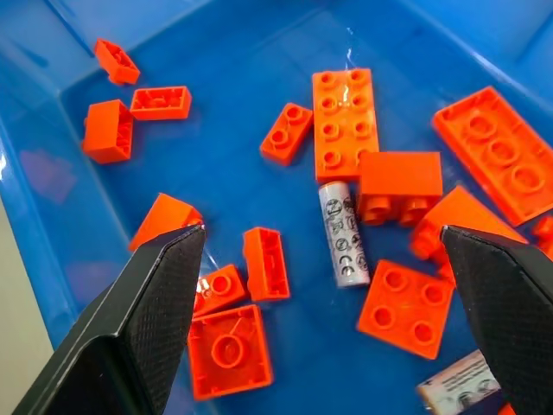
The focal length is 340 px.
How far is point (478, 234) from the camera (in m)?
0.087
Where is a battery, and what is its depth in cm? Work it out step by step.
Pixel: (337, 203)
Edge pixels: (332, 181), (354, 285)
Apparent span = √((354 - 332)² + (285 - 181)²) = 106 px
True span ≈ 4.6 cm
Distance = focal length × true span / apparent span = 340 × 4.6 / 106 = 14.8 cm
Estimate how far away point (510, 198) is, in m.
0.141
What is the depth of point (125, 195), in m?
0.174
